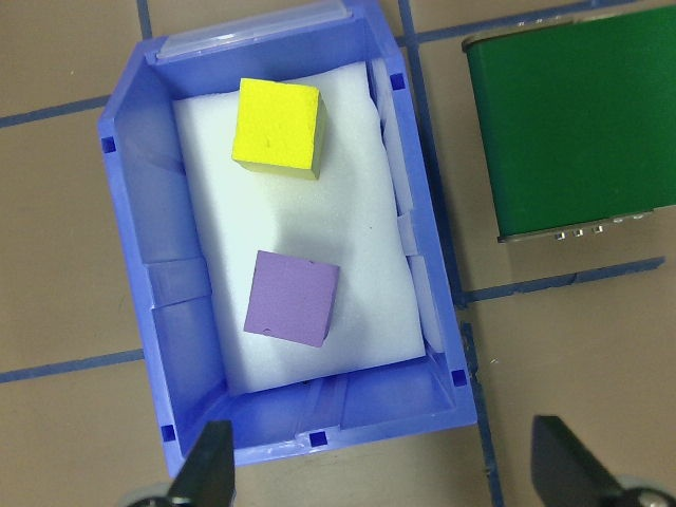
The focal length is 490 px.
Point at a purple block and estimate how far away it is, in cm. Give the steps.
Position in the image: (292, 296)
Edges: (251, 291), (332, 307)
Apparent span = √((332 - 251)² + (307 - 291)²) = 83 px
Real span ≈ 6.0 cm
Depth = focal length · real span / apparent span = 490 · 6.0 / 83 = 35.4 cm
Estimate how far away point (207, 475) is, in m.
0.12
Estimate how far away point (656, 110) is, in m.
0.36
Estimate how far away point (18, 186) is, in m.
0.47
